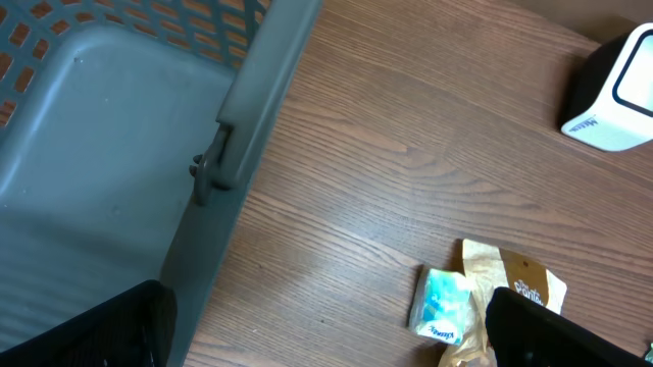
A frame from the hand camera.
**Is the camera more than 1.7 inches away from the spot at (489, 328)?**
Yes.

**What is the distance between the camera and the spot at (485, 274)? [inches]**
About 14.4 inches.

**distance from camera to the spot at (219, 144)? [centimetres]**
About 15.8 centimetres.

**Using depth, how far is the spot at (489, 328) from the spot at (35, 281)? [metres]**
About 0.394 metres.

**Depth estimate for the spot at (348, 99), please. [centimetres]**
About 40.5 centimetres.

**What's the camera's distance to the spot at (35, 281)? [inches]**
About 12.3 inches.

